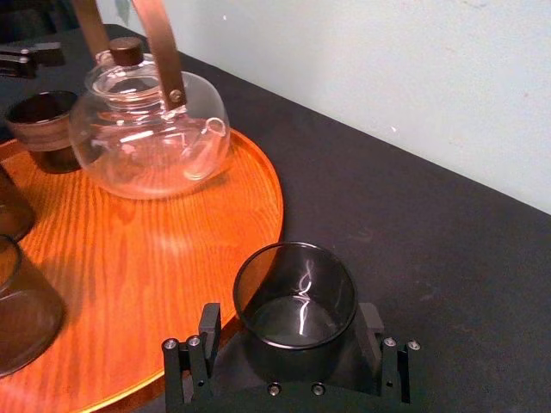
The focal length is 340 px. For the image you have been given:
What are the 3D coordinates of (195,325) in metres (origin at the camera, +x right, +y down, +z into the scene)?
(-0.054, 0.075, 0.222)

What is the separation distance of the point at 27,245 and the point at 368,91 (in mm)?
354

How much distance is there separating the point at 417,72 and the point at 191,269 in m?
0.270

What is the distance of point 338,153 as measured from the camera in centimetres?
36.3

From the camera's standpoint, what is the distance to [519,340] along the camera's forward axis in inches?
8.38

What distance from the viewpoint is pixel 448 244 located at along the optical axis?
27.0 centimetres

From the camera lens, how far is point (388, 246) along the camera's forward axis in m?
0.270

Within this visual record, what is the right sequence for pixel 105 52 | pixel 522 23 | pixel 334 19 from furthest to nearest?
pixel 334 19
pixel 105 52
pixel 522 23

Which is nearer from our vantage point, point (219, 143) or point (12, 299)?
point (12, 299)

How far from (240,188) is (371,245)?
12.9 centimetres

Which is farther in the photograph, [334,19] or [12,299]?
[334,19]

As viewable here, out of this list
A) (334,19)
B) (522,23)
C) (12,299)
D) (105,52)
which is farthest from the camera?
(334,19)

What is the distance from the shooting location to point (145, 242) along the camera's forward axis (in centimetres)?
27.6

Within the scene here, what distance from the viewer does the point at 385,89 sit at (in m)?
0.350

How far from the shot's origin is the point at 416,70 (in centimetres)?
31.7

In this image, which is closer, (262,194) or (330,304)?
(330,304)

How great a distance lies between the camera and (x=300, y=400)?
0.118 meters

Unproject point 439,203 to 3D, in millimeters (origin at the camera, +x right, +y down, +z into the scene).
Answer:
(146, -7, 304)

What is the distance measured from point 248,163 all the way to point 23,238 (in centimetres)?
20.8

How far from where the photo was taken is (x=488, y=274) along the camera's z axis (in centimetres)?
24.9

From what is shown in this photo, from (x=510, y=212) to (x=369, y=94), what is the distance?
18.0 centimetres

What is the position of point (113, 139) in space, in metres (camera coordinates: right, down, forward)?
(-0.132, -0.058, 0.272)

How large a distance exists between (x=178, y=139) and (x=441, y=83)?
239mm
